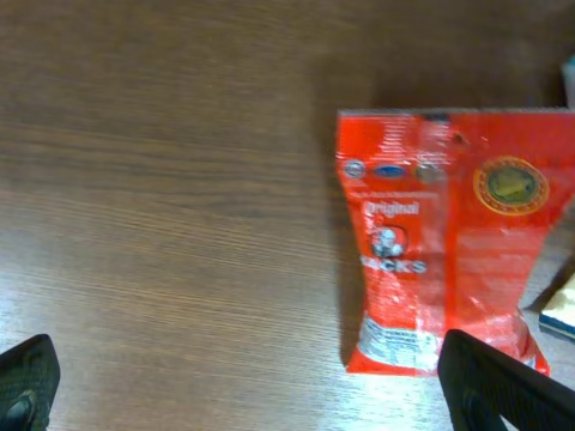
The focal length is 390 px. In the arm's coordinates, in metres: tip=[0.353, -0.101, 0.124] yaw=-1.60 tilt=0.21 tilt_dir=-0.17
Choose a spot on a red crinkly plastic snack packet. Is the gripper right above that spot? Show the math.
Red crinkly plastic snack packet: pixel (461, 180)
Going straight down, the gripper lands at: (243, 218)
Offset right in the image: about 0.100 m
Offset up in the image: about 0.030 m
Image right, in the arm's axes = (cos(yaw), sin(yaw)) = (cos(-1.60), sin(-1.60)) = (-0.029, -1.000)
Image up, in the arm's axes = (-sin(yaw), cos(yaw)) = (1.000, -0.029)
Move = offset right * image right + offset up * image up = 0.100 * (-0.029, -1.000) + 0.030 * (1.000, -0.029) = (0.027, -0.101) m
New position = tip + move = (0.353, -0.101) + (0.027, -0.101) = (0.380, -0.202) m
Distance to move = sqrt(0.027^2 + (-0.101)^2) = 0.105 m
Lined up (within 0.02 m)? 0.105 >= 0.02, so no
